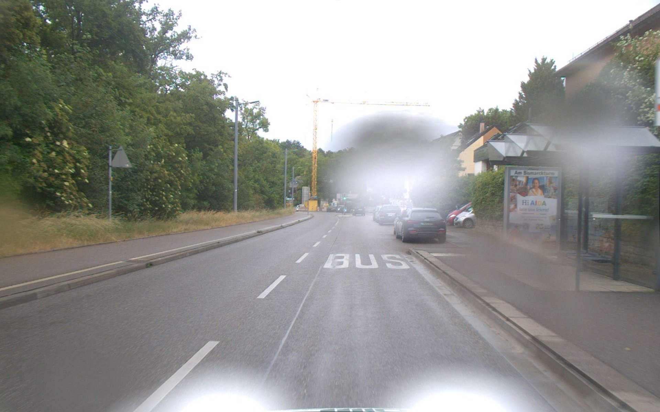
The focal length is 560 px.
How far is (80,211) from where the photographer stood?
62.6ft

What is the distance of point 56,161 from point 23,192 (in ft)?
4.35

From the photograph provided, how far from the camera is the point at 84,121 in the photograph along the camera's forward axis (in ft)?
68.2

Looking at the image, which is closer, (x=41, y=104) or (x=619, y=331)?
(x=619, y=331)

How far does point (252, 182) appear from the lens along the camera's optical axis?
5985 centimetres

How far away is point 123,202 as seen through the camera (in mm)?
24724

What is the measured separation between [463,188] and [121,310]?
40.6 meters

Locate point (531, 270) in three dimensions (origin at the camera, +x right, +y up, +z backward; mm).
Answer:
(4260, -1409, -12080)

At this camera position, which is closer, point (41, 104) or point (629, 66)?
point (629, 66)

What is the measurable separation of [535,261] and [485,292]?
5.90 metres

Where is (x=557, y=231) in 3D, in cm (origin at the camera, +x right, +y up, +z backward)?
(545, -67, -1363)

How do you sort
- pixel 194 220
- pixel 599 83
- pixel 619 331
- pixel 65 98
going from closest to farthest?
pixel 619 331
pixel 599 83
pixel 65 98
pixel 194 220

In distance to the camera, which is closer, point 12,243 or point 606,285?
point 606,285

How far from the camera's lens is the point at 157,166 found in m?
27.7

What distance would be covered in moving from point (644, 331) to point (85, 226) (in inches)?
652

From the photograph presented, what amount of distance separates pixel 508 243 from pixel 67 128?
14400 mm

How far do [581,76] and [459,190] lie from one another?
16.9 m

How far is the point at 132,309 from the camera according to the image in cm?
782

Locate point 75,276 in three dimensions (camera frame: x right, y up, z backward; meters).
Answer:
(-4.79, -1.30, -10.22)

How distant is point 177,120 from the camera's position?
118ft

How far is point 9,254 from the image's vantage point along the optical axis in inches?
503

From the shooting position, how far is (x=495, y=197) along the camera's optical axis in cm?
2700

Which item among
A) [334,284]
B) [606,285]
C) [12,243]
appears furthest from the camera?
[12,243]
